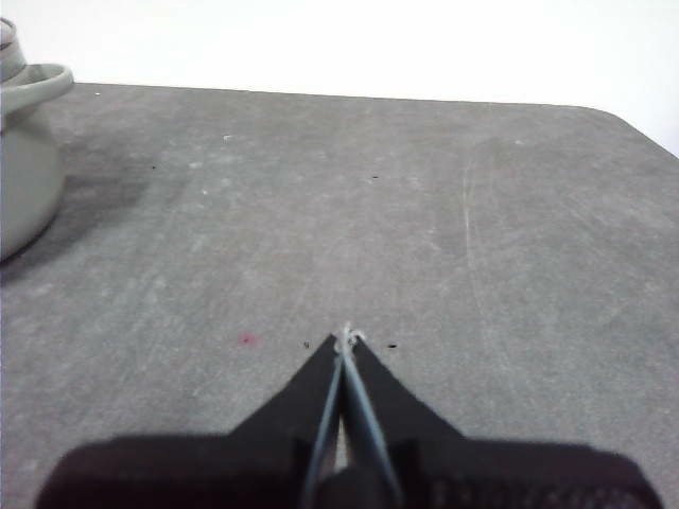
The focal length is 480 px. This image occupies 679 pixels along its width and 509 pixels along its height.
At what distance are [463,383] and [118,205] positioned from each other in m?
0.322

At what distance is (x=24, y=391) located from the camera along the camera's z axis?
0.816 ft

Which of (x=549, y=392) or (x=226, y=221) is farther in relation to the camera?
(x=226, y=221)

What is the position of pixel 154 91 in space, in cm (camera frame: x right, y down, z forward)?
(-27.7, -23.1, 68.8)

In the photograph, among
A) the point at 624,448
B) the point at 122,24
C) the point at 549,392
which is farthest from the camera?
the point at 122,24

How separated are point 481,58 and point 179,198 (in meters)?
0.483

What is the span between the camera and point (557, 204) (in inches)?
18.04

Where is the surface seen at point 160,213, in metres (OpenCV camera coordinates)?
(-0.159, -0.033, 0.406)

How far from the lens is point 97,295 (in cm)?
31.5

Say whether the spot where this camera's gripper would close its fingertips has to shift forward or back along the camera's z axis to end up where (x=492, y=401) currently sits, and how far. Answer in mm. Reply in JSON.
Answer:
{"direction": "forward", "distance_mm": 127}

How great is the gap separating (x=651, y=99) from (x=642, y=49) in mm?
77

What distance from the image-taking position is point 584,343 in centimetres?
30.2

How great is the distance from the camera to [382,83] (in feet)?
2.312

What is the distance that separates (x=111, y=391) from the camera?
253mm

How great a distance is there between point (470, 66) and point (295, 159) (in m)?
0.336

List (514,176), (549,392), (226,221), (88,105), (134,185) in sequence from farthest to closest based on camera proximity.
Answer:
(88,105)
(514,176)
(134,185)
(226,221)
(549,392)

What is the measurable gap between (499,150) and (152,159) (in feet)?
1.277

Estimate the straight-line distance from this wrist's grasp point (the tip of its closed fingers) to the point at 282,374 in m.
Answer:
0.145

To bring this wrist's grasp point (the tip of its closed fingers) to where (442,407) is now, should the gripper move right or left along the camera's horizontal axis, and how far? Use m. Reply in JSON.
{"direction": "right", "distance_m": 0.051}

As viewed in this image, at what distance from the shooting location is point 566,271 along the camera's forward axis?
1.197ft

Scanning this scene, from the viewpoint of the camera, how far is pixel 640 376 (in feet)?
0.922

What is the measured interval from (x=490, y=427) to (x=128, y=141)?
1.558ft

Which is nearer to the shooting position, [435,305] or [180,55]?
[435,305]

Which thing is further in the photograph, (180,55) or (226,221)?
(180,55)

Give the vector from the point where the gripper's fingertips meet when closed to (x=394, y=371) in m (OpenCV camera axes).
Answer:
(0.027, 0.042, 0.140)

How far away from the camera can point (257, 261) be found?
0.357m

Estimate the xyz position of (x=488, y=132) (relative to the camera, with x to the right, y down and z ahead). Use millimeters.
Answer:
(182, -157, 619)
